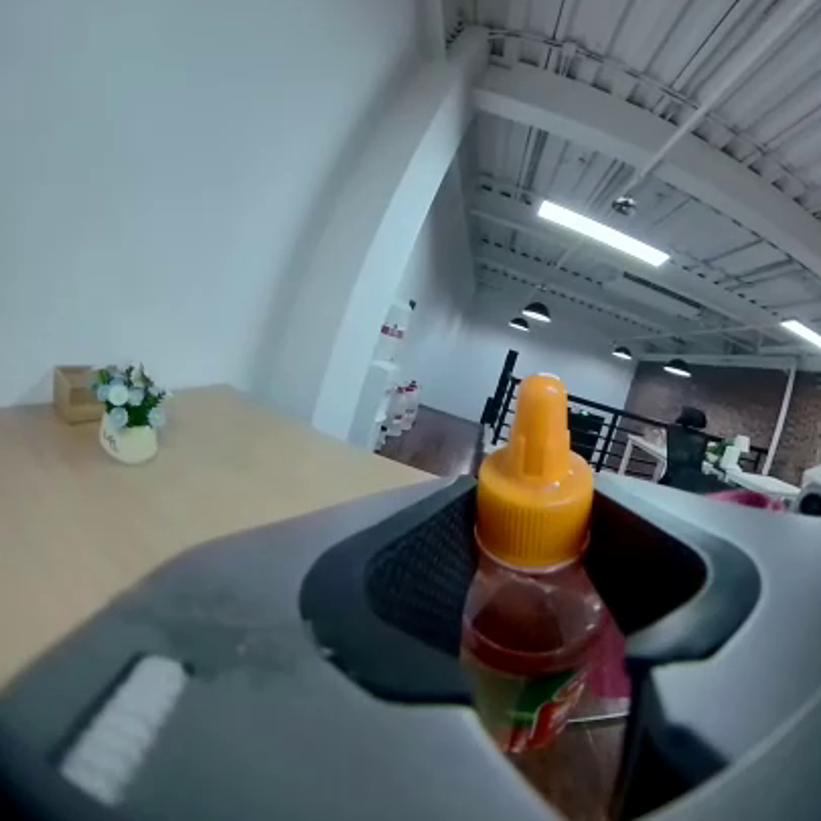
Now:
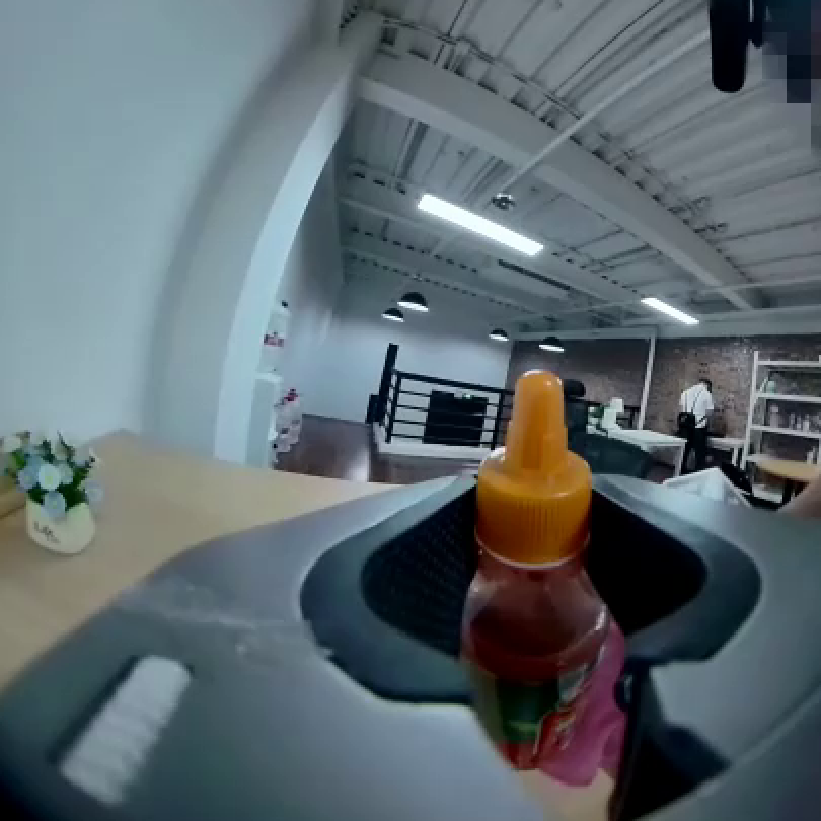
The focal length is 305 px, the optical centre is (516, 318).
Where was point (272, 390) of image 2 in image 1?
[385, 377]
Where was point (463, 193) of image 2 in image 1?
[587, 201]
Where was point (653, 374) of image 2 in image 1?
[789, 412]
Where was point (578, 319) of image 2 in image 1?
[710, 342]
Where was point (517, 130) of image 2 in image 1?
[635, 129]
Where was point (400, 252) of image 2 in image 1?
[527, 263]
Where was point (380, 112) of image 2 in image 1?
[499, 123]
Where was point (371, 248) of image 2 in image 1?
[501, 258]
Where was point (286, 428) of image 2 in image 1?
[400, 415]
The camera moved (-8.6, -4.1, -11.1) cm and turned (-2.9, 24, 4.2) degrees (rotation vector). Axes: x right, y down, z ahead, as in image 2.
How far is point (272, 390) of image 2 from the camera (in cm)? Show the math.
In image 1: (385, 377)
Lens distortion: too large to triangulate
Depth: about 156.8 cm
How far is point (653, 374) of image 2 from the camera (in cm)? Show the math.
In image 1: (789, 412)
Lens distortion: too large to triangulate
Depth: about 507.7 cm
